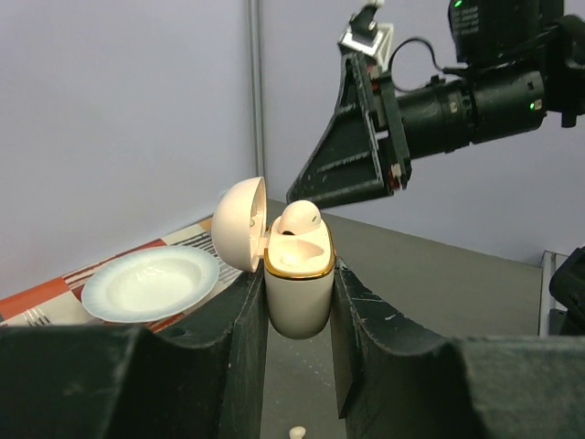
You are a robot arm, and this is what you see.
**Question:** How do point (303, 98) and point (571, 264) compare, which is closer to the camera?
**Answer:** point (571, 264)

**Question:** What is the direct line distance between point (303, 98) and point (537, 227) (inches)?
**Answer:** 23.4

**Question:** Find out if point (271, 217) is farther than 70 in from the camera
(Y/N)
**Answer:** N.

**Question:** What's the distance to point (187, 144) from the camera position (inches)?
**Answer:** 32.3

